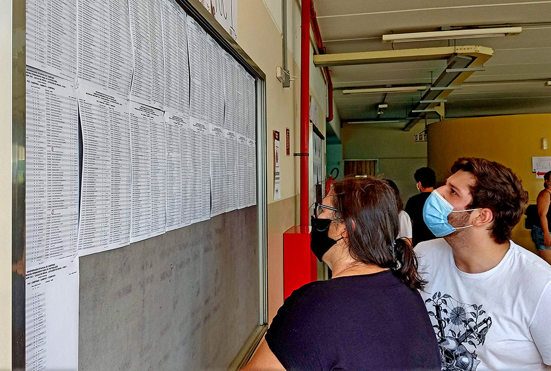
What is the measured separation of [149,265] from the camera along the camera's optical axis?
37.1 inches

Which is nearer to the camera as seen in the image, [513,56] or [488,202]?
[488,202]

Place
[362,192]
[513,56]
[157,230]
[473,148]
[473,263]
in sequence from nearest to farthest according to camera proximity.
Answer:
[157,230], [362,192], [473,263], [513,56], [473,148]

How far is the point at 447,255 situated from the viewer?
163 centimetres

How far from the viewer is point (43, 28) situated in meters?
0.60

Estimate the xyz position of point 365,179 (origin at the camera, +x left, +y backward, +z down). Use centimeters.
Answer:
(-27, -126, -2)

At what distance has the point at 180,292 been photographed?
1.11 meters

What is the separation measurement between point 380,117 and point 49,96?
10853 mm

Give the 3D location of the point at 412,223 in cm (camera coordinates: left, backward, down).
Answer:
(-135, -408, 38)

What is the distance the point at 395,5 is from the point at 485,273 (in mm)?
3039

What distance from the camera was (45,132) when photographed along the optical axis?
0.61 metres

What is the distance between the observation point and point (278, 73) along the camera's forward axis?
2.50 m

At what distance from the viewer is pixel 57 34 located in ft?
2.08

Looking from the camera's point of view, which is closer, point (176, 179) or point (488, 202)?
point (176, 179)

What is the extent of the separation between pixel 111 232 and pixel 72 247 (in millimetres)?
112

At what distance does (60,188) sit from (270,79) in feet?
6.02

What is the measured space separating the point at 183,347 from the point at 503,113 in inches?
441

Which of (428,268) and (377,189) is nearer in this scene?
(377,189)

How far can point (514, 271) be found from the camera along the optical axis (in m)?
1.41

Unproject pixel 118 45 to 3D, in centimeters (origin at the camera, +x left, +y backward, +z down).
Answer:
(31, -81, -27)

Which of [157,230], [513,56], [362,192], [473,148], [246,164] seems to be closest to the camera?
[157,230]

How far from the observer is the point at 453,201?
1682mm

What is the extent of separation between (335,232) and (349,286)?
9.3 inches
